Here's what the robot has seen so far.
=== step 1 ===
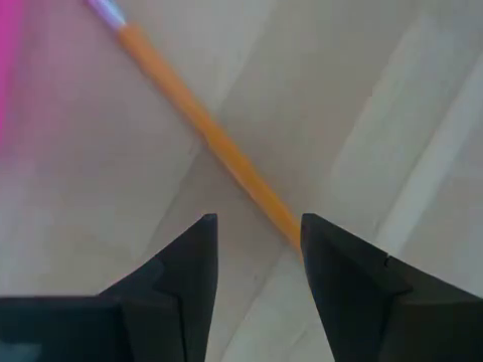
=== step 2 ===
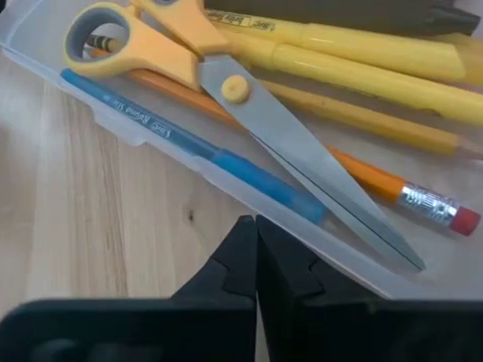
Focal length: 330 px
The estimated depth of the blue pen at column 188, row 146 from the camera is 12.9 cm.
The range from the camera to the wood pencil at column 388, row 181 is 10.4 cm.
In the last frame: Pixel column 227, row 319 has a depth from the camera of 3.3 cm.
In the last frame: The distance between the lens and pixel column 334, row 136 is 12.2 cm.
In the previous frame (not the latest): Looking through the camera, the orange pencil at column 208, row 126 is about 11.9 cm away.
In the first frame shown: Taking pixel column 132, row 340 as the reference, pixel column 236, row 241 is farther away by 8.6 cm.
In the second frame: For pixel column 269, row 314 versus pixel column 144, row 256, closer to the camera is pixel column 269, row 314.
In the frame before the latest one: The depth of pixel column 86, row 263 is 11.8 cm.
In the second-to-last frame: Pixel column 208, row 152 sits 12.1 cm from the camera.
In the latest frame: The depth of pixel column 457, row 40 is 11.0 cm.
